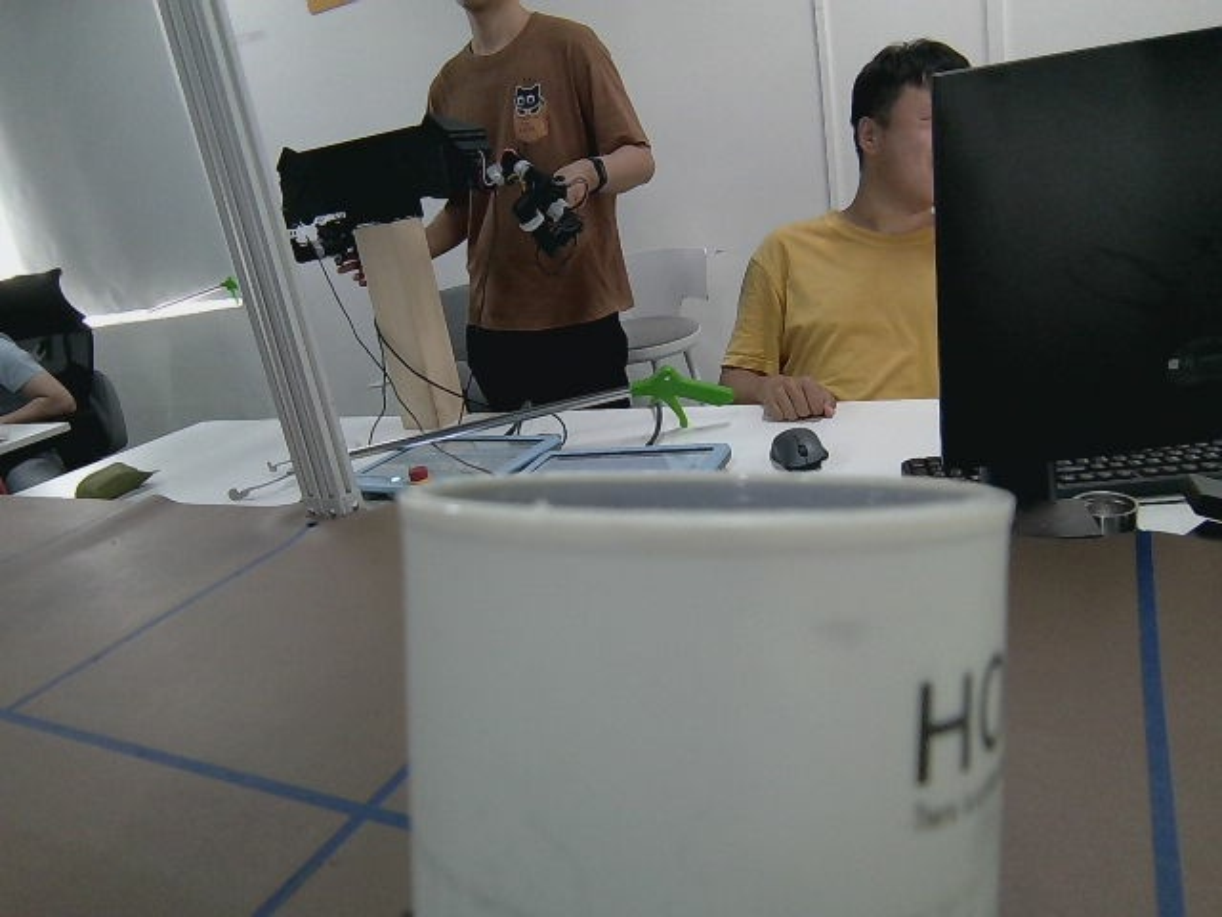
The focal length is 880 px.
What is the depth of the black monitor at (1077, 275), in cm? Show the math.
Actual size ≈ 31.2 cm
Edge pixels: (1077, 52), (1077, 455)
Size in pixels = 455 - 52 = 403 px
Distance from the camera = focal length × actual size / size in pixels = 880 × 31.2 / 403 = 68.1 cm
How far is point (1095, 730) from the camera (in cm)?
47.2
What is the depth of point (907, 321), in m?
1.503
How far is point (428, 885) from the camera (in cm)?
13.3
